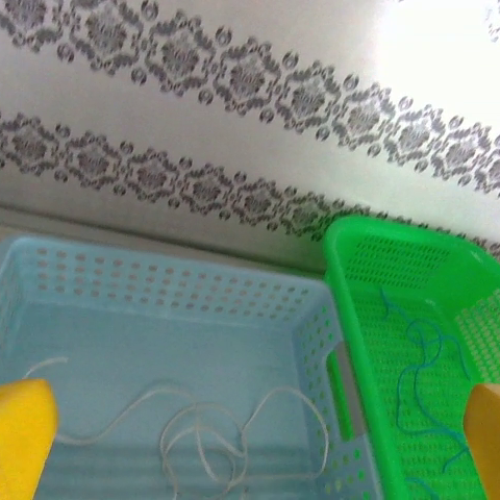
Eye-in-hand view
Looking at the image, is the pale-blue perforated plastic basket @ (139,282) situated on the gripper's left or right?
Left, judging by the image.
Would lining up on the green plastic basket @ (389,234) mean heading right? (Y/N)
Y
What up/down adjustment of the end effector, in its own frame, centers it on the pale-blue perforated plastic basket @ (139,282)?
Move 0.114 m down.
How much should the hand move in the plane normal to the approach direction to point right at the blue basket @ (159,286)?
Move the gripper 0.092 m left and 0.122 m down.
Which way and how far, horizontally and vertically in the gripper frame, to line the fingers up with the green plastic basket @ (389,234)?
You'd move 0.152 m right and 0.120 m down.
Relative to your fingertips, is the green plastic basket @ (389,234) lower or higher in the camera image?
In the camera image, the green plastic basket @ (389,234) appears higher than the fingertips.
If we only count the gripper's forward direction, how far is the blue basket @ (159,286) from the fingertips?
About 0.256 m.
